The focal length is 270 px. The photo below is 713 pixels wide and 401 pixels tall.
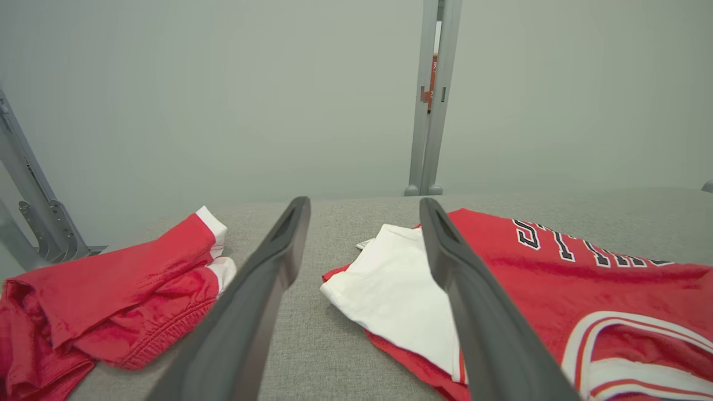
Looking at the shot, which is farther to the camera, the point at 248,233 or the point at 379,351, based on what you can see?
the point at 248,233

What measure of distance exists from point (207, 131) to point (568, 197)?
762mm

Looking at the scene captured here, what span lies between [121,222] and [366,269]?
0.843 metres

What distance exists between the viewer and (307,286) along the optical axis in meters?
0.268

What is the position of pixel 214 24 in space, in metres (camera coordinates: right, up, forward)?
(-0.295, 0.347, 0.558)

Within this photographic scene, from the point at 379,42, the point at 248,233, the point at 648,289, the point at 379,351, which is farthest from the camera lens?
the point at 379,42

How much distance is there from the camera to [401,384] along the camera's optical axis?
0.191 m

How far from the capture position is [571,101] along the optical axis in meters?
0.679

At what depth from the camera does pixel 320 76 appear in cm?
61.7

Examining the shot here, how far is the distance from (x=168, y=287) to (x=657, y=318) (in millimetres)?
413

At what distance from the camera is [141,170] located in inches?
27.19

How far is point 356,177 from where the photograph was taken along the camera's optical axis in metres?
0.741

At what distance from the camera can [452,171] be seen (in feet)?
2.468

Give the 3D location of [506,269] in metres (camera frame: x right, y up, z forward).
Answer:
(0.144, -0.076, 0.260)

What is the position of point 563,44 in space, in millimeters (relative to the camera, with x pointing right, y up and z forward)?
(481, 340, 616)

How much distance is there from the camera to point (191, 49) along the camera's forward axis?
1.888 ft

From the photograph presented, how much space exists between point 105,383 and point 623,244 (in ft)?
1.762

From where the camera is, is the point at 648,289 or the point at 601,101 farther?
the point at 601,101

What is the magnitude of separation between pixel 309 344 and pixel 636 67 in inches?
37.70

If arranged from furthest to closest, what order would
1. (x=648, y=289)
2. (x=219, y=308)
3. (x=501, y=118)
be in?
(x=501, y=118), (x=648, y=289), (x=219, y=308)

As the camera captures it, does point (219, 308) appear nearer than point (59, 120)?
Yes

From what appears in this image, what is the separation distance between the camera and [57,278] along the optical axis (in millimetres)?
238

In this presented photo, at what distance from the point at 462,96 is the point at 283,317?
63.0cm
